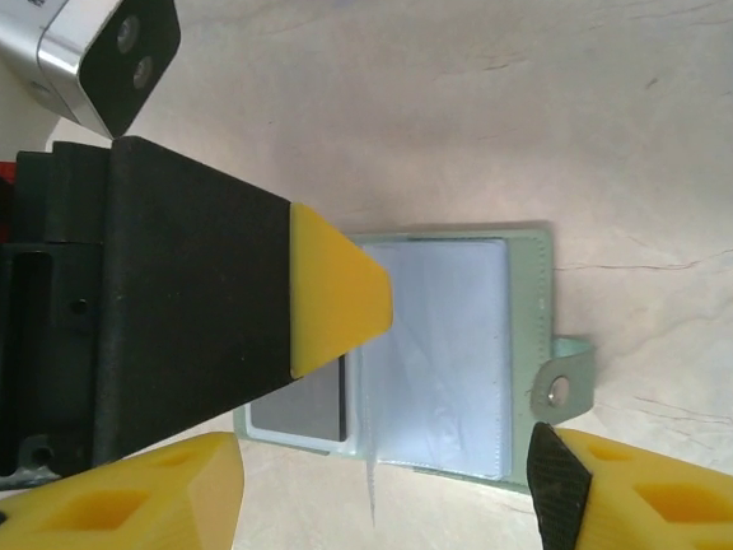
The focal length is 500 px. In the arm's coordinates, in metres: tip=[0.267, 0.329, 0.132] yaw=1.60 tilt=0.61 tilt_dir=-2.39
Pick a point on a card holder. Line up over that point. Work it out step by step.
Card holder: at (451, 344)
Spot straight below the gripper: (512, 350)
Offset right in the picture ≈ -0.026 m
Offset up in the picture ≈ 0.001 m
Picture right, in the arm's axes = (cos(yaw), sin(yaw)) = (cos(1.60), sin(1.60)) = (-0.029, 1.000)
Picture up, in the arm's axes = (-sin(yaw), cos(yaw)) = (-1.000, -0.029)
Move = offset right × picture right + offset up × picture up = -0.026 × (-0.029, 1.000) + 0.001 × (-1.000, -0.029) = (0.000, -0.026) m
Target = tip + move = (0.267, 0.329) + (0.000, -0.026) = (0.267, 0.303) m
Length of the move = √(0.000² + (-0.026)²) = 0.026 m
Lined up to begin with (within 0.02 m)? 0.026 ≥ 0.02, so no
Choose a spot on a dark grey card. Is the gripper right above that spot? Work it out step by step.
Dark grey card: at (304, 402)
Spot straight below the gripper: (512, 350)
Offset right in the picture ≈ -0.094 m
Offset up in the picture ≈ -0.029 m
Picture right, in the arm's axes = (cos(yaw), sin(yaw)) = (cos(1.60), sin(1.60)) = (-0.029, 1.000)
Picture up, in the arm's axes = (-sin(yaw), cos(yaw)) = (-1.000, -0.029)
Move = offset right × picture right + offset up × picture up = -0.094 × (-0.029, 1.000) + (-0.029) × (-1.000, -0.029) = (0.032, -0.093) m
Target = tip + move = (0.267, 0.329) + (0.032, -0.093) = (0.299, 0.236) m
Length of the move = √(0.032² + (-0.093)²) = 0.098 m
Lined up (within 0.02 m)? 0.098 ≥ 0.02, so no
